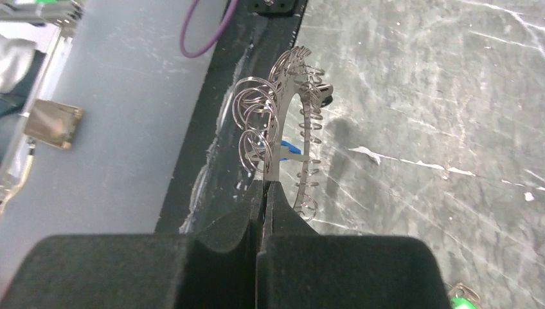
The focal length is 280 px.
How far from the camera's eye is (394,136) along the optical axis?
28.2cm

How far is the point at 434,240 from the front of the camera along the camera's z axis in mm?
249

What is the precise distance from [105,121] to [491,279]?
547mm

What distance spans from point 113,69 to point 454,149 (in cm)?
53.1

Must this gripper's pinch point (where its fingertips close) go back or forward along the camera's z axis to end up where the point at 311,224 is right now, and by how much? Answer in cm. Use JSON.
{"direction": "forward", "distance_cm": 14.6}

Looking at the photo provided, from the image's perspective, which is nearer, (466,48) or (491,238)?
(491,238)

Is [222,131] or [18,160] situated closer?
[222,131]

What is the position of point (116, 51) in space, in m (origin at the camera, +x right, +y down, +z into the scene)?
(-0.292, -0.183, 0.499)

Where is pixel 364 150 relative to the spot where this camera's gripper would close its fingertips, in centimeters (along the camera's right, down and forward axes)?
(9.7, -2.2, 14.1)

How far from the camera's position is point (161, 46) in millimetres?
452

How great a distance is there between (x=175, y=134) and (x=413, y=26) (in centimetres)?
32.7

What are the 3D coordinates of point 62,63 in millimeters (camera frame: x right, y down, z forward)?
(-446, -185, 570)

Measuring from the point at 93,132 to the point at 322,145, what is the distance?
0.399 meters

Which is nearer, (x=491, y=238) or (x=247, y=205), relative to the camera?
(x=247, y=205)

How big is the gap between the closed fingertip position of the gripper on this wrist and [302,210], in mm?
162

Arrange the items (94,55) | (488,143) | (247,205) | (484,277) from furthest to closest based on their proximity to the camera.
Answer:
(94,55)
(488,143)
(484,277)
(247,205)

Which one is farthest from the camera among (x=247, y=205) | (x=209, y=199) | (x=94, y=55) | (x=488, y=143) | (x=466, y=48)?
(x=94, y=55)

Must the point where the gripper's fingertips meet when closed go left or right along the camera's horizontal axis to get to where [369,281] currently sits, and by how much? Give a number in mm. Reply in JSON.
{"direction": "right", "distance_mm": 16}

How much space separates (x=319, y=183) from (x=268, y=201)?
7.68 inches

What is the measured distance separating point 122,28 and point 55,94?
0.197m

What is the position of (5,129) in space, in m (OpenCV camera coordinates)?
(-0.671, -0.059, 0.681)

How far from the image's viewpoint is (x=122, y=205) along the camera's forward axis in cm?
40.6

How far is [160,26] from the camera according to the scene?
0.465 m

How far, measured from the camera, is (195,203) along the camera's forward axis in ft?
1.163

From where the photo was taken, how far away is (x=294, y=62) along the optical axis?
0.170 m

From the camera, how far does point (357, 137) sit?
0.297 m

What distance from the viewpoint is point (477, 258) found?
23.3cm
